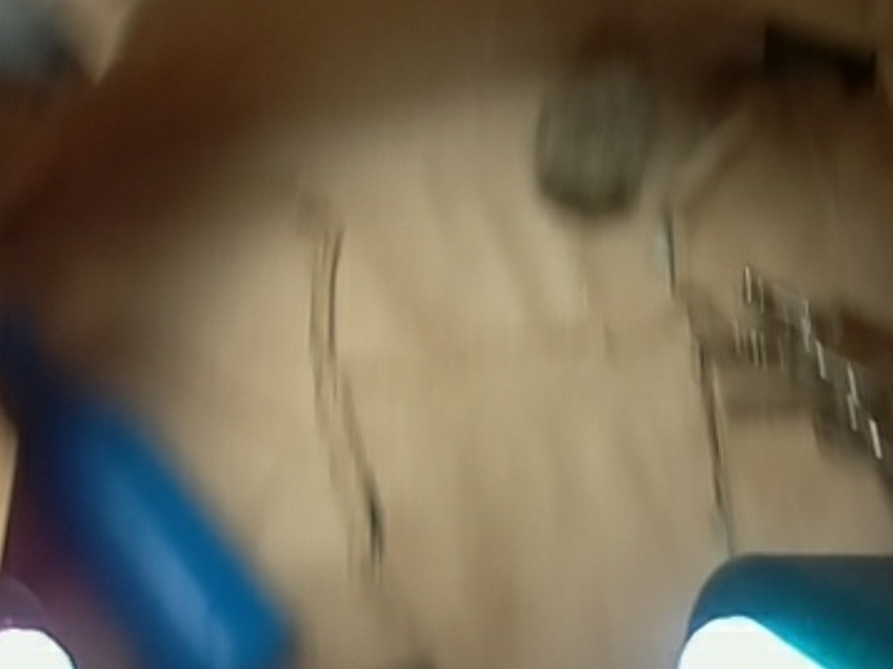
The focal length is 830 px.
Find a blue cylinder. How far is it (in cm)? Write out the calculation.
Location: (208, 632)
Edges: (72, 549), (175, 475)
Apparent size = √((175 - 72)² + (549 - 475)²) = 127 px
Real size ≈ 3.0 cm
Depth = focal length × real size / apparent size = 830 × 3.0 / 127 = 19.6 cm
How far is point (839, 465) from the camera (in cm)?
22.7
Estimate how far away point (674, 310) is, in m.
0.235
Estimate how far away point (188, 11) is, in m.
0.200
